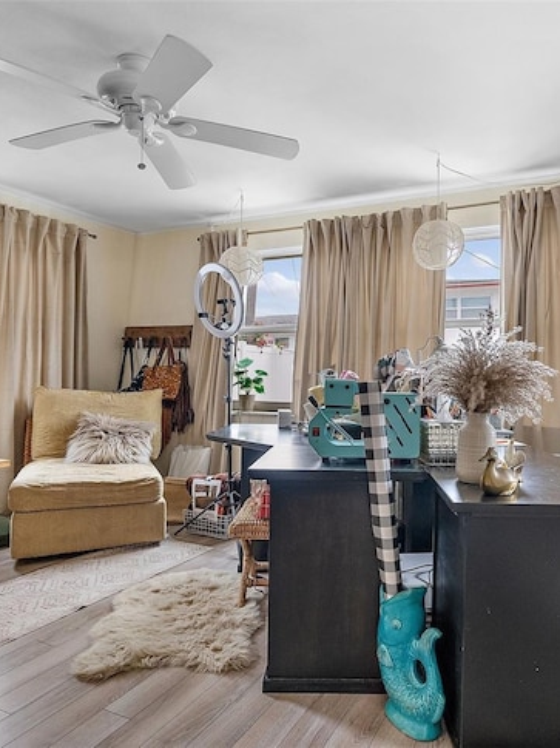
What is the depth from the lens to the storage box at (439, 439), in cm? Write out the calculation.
Edge pixels: (437, 419), (437, 466)
Physical size across the view ≈ 16.6 cm
Size in pixels = 466 − 419 = 47 px
Focal length ≈ 560 px
Distance from the camera = focal length × physical size / size in pixels = 560 × 16.6 / 47 = 197.8 cm
